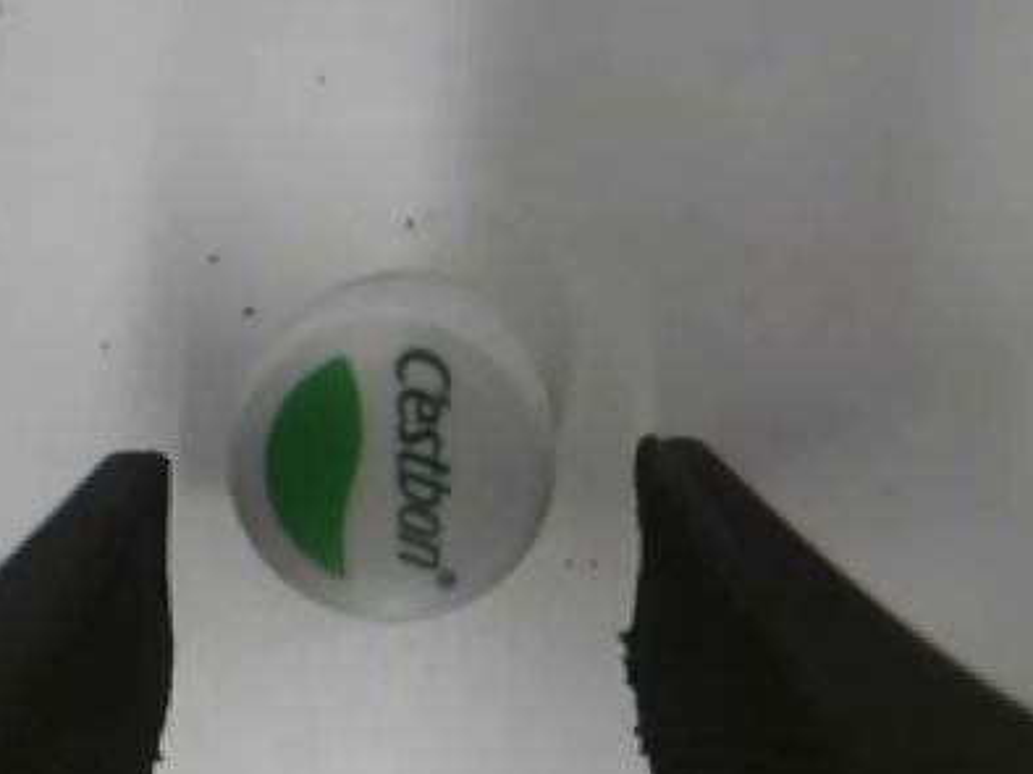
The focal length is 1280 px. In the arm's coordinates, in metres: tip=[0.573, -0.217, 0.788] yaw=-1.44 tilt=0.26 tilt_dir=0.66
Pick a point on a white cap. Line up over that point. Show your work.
White cap: at (389, 447)
Where the gripper would land: (402, 551)
Error right in the image ~ 0.000 m
Error up in the image ~ 0.013 m
Image right, in the arm's axes = (cos(yaw), sin(yaw)) = (cos(-1.44), sin(-1.44)) = (0.130, -0.991)
Image up, in the arm's axes = (-sin(yaw), cos(yaw)) = (0.991, 0.130)
Move = error right * image right + error up * image up = 0.000 * (0.130, -0.991) + 0.013 * (0.991, 0.130) = (0.013, 0.002) m
New position = tip + move = (0.573, -0.217) + (0.013, 0.002) = (0.586, -0.215) m
Distance to move = sqrt(0.013**2 + 0.002**2) = 0.013 m
Lined up before moving (within 0.02 m)? 0.013 < 0.02, so yes
